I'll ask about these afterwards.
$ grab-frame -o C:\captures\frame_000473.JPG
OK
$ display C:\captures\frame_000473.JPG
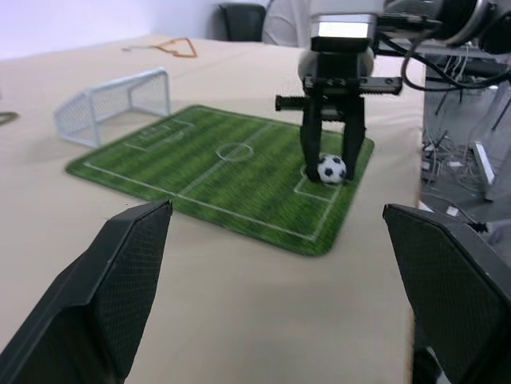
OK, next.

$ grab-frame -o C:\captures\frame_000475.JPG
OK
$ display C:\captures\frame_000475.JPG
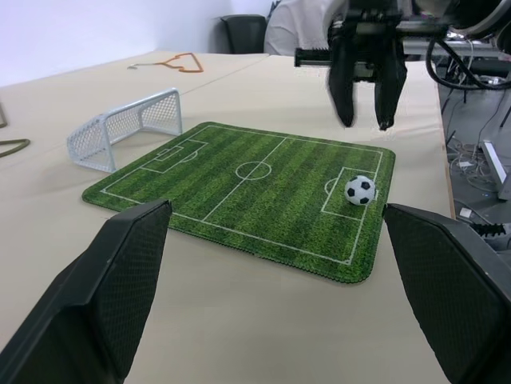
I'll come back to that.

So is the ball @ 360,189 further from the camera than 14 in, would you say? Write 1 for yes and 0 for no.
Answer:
0
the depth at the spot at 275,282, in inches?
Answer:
7.0 in
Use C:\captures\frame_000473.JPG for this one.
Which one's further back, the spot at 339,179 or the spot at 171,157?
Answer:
The spot at 171,157
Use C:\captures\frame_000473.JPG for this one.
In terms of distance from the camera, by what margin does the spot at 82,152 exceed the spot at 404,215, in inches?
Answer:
8.3 in
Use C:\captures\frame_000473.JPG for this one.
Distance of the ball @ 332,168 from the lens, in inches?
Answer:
9.8 in
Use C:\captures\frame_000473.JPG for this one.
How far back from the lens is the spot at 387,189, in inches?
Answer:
9.7 in
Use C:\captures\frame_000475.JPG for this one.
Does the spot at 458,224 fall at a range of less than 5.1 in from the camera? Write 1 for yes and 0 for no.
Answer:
1
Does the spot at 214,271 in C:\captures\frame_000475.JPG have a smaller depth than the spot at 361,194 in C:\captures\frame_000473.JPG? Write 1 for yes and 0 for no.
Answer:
1
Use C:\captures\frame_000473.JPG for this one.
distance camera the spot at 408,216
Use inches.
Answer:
3.5 in
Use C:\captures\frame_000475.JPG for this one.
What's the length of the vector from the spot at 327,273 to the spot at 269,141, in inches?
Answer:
8.0 in
